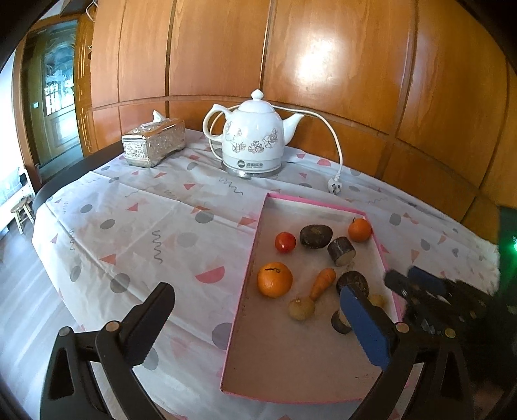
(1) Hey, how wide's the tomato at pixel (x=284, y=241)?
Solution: 29mm
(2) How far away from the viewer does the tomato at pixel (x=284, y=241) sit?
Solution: 259mm
